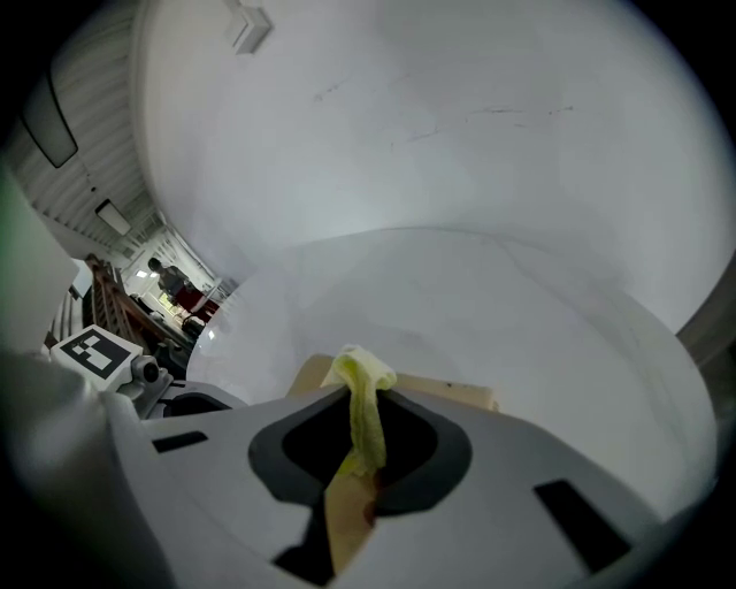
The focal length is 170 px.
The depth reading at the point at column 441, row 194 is 27.9 cm.
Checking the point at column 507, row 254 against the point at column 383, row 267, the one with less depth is the point at column 507, row 254.
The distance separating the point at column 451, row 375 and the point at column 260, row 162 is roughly 64.5 cm.
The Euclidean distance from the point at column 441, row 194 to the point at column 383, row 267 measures 17.5 cm.
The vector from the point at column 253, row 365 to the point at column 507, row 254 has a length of 43.3 cm.
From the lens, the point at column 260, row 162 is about 38.1 cm away.
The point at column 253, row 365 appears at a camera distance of 26.2 cm.
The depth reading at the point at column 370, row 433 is 8.6 cm.
